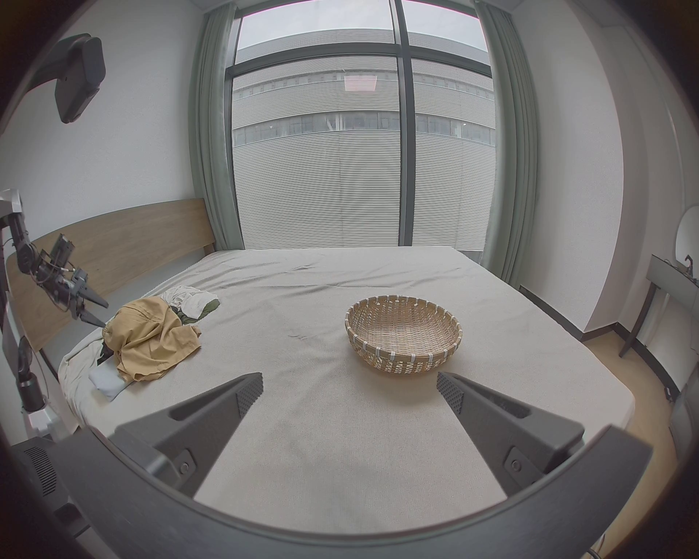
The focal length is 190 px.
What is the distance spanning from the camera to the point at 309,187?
53.88 inches

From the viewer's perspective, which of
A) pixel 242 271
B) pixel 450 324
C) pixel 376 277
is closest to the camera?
pixel 450 324

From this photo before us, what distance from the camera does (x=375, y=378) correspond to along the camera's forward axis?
36.3cm

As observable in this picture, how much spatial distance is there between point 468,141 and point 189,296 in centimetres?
196.6

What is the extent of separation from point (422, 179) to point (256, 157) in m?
1.321

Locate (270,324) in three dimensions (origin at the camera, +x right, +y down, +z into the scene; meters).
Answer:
(-0.244, 0.140, 0.553)

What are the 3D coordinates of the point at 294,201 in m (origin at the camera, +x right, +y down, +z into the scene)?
(-0.429, -0.620, 1.408)

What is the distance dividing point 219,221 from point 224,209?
0.386 feet

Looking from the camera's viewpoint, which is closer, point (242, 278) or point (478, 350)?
point (478, 350)

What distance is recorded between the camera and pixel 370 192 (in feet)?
4.522

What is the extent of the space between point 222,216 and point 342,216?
3.199ft

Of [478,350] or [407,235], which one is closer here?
[478,350]

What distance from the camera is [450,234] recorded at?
4.499 feet

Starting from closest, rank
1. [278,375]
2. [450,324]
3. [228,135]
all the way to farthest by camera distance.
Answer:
[278,375] < [450,324] < [228,135]

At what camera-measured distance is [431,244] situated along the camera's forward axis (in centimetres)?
141.6

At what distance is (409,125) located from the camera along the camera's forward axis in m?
1.057

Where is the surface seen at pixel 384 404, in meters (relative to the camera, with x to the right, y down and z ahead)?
(0.067, 0.231, 0.308)

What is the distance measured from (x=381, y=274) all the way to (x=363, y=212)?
0.754 m

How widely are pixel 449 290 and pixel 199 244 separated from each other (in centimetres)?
169.0

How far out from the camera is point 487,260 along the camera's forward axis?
4.338 ft

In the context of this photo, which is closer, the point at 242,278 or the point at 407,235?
the point at 242,278

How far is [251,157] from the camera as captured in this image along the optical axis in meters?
1.274

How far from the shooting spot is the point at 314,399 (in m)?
0.327
